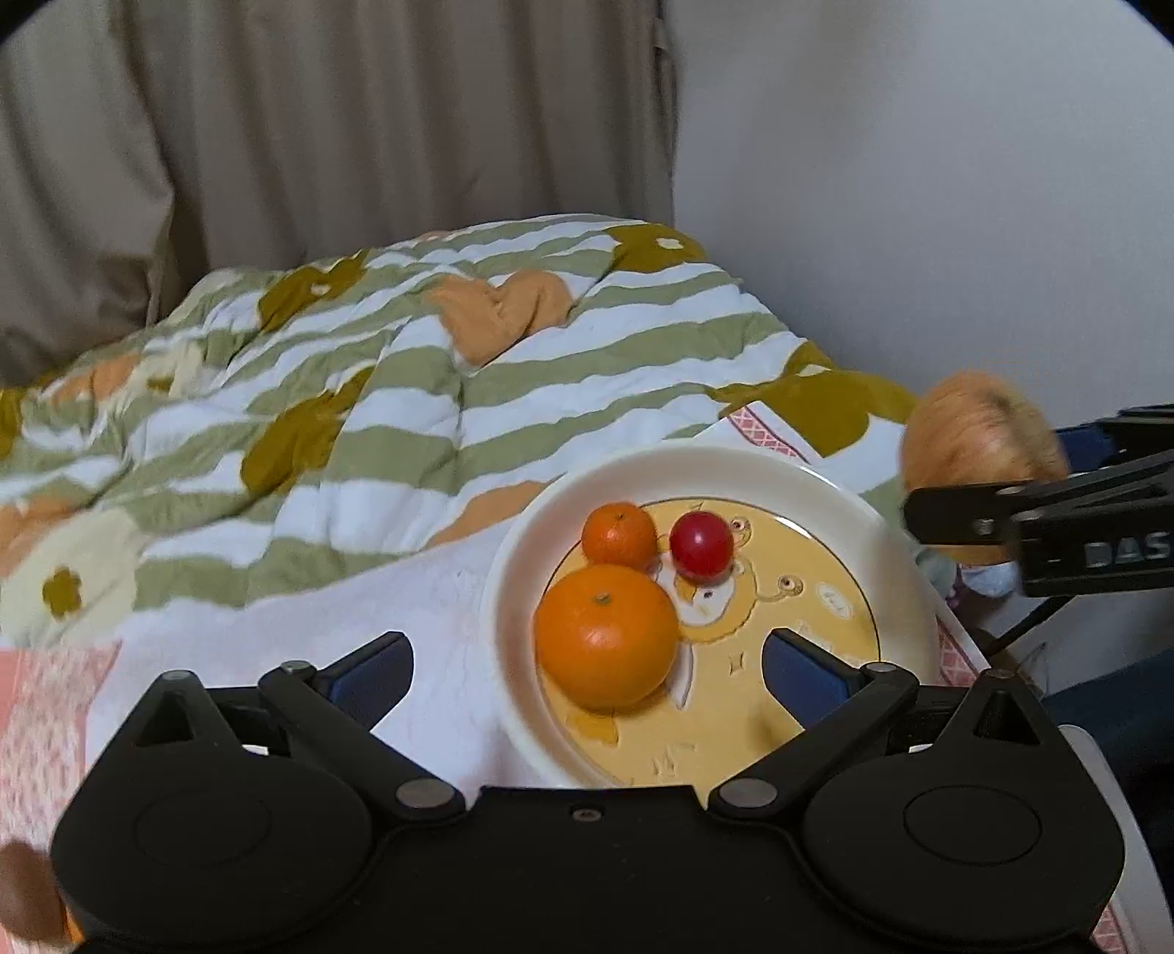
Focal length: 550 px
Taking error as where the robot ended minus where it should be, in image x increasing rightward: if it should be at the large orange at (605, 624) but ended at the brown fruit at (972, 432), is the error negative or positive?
positive

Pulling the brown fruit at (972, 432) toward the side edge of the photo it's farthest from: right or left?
left

